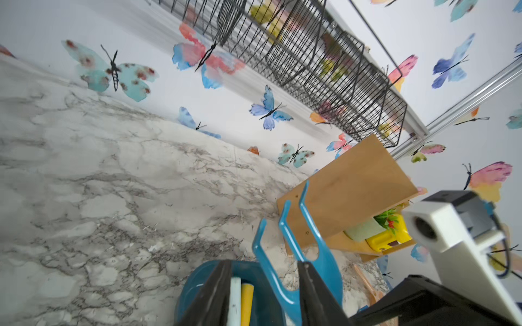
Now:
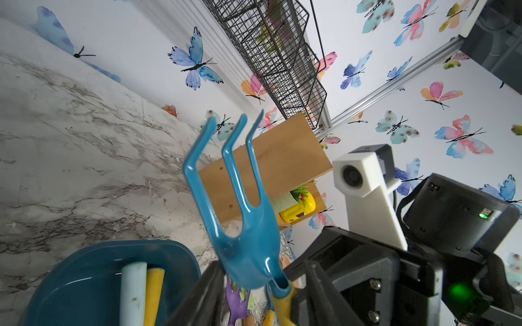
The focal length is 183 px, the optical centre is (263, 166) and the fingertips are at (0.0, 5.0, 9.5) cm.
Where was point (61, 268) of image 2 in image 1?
[194, 274]
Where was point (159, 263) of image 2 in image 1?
[250, 280]
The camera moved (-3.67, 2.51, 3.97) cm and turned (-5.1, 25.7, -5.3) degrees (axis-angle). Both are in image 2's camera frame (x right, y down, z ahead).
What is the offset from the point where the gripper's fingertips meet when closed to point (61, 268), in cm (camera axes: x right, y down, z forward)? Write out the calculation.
Match in image 1: (194, 274)
Lens distortion: small
Corrected for the turn = (194, 274) rotated by (5.1, -25.7, 5.3) degrees = (66, 273)
Disparity in x = 66 − 61 = 5 px, too small to triangulate
Depth ≈ 15.7 cm
Right of the camera ≈ -17.4 cm
Down from the camera ≈ 8.2 cm
From the fingertips = (right, down, depth) − fingertips = (-17.4, 8.2, 15.7) − (0.0, 5.0, 9.5) = (-17.4, 3.2, 6.2) cm
Between the fingers? no
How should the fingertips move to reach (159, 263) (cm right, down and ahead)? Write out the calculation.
Match in image 1: (250, 280)
Lens distortion: small, but non-square pixels can throw off triangulation
Depth ≈ 26.2 cm
Right of the camera ≈ -14.9 cm
Down from the camera ≈ 13.1 cm
From the fingertips = (right, down, depth) − fingertips = (-14.9, 13.1, 26.2) − (0.0, 5.0, 9.5) = (-14.9, 8.1, 16.7) cm
Between the fingers? no
